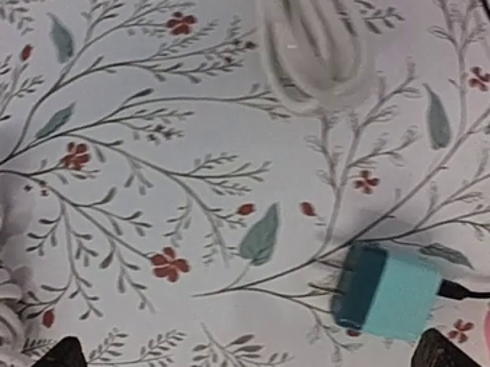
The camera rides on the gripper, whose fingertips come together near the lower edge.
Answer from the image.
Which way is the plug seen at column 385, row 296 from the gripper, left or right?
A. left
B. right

B

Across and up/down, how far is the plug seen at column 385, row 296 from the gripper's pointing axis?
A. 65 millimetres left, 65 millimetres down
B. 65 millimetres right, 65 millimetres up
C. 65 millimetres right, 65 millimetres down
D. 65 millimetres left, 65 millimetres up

C

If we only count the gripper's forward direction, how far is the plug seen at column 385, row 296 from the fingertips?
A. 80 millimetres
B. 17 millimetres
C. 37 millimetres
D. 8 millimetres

A

